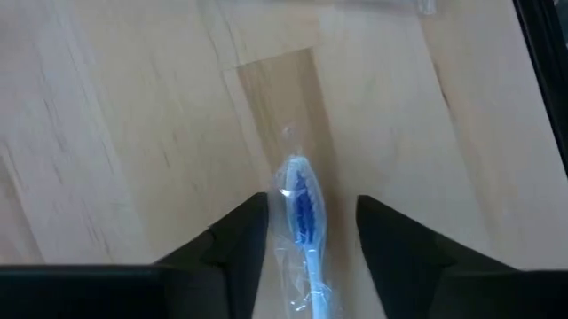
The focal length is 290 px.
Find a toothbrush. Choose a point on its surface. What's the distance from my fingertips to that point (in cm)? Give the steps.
Where the fingertips would meet: pixel (312, 212), depth: about 11.0 cm
Toothbrush: pixel (304, 200), depth: about 10.4 cm
Forward = object depth - fingertip depth = 10.4 - 11.0 = -0.6 cm
Right of the fingertips: about -0.3 cm
Down from the fingertips: about -0.5 cm
Distance = sqrt(forward^2 + right^2 + down^2) = sqrt((-0.6)^2 + (-0.3)^2 + (-0.5)^2) = 0.8 cm
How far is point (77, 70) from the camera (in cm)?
9.6
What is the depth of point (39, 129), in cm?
9.4
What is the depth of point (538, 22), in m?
0.131
